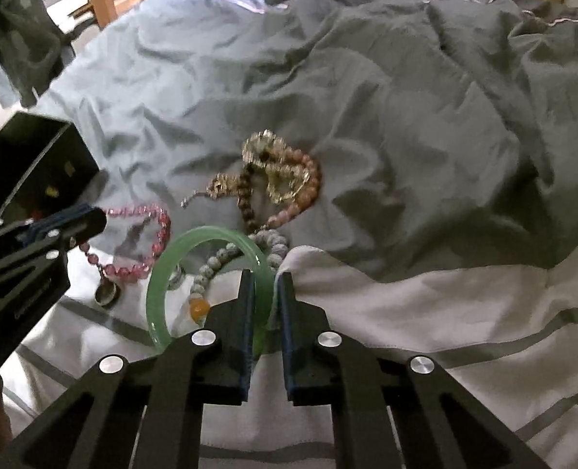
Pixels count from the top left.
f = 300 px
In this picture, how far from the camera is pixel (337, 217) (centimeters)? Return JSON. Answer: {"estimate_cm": 17}
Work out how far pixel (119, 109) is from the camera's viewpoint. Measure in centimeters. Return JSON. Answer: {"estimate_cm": 27}
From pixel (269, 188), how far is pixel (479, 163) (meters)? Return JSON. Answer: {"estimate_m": 0.14}
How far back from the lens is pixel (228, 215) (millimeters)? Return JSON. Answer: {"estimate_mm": 195}
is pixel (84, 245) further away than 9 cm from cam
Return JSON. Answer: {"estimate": true}
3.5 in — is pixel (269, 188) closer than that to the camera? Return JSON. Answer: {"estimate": false}
